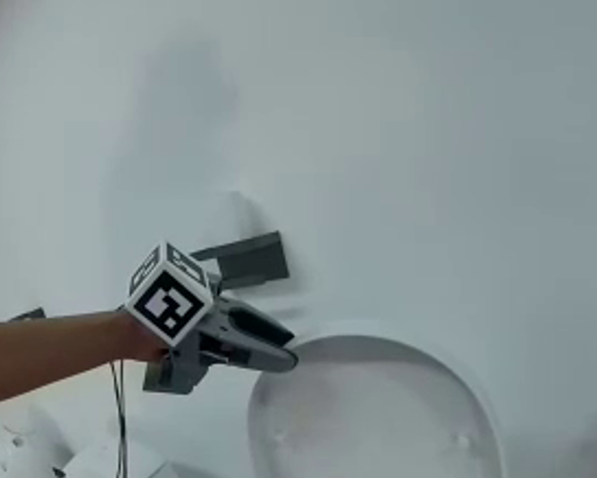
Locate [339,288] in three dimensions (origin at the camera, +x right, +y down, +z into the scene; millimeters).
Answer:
(79, 94, 640)

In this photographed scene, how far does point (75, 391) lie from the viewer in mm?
1151

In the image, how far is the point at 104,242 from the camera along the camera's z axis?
90.0 centimetres

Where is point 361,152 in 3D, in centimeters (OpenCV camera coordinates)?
(10.7, -15.4, 59.4)

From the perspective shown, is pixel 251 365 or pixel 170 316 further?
pixel 251 365

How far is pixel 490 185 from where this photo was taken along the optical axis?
0.51 m

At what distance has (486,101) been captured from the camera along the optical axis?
500 mm

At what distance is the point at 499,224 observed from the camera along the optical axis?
20.08 inches

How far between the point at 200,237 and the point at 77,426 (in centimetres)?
124.8

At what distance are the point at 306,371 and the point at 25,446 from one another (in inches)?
64.69

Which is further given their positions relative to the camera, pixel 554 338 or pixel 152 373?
pixel 554 338

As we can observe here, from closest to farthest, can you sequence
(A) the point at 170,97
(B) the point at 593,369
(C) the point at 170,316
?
1. (C) the point at 170,316
2. (B) the point at 593,369
3. (A) the point at 170,97

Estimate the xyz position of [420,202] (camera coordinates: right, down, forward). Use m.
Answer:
(0.206, -0.068, 0.562)

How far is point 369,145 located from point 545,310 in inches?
16.51

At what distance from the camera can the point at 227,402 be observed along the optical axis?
0.80 m

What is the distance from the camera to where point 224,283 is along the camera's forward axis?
66.1 cm

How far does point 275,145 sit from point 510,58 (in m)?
0.43

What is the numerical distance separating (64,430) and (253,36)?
6.008 ft

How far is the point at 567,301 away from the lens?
0.47 meters

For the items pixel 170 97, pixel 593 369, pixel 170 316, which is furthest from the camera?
pixel 170 97

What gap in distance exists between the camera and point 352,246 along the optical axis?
0.62 meters

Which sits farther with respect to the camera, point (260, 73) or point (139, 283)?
point (260, 73)

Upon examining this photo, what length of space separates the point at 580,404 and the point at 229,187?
2.733 ft
